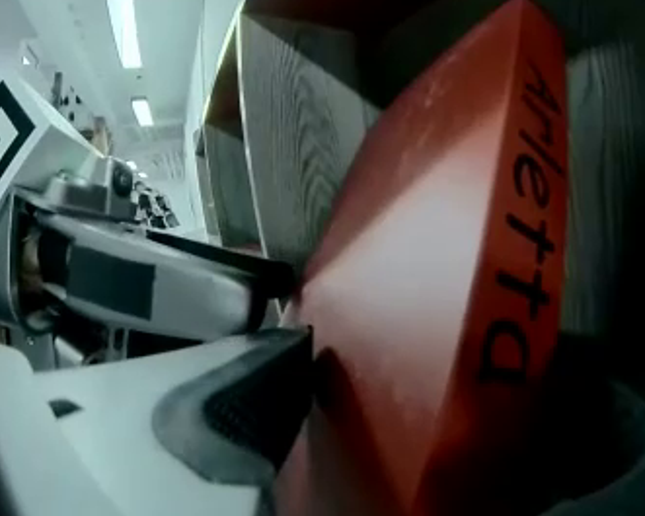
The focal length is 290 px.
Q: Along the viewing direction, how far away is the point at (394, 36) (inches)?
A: Depth: 8.3 in.
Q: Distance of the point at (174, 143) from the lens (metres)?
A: It's 4.856 m away.
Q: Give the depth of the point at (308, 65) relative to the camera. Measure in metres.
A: Close to 0.212 m.
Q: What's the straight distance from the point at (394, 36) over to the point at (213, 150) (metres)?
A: Straight line: 0.362 m.
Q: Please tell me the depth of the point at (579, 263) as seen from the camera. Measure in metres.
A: It's about 0.135 m away.
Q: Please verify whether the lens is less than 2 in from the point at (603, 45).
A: no
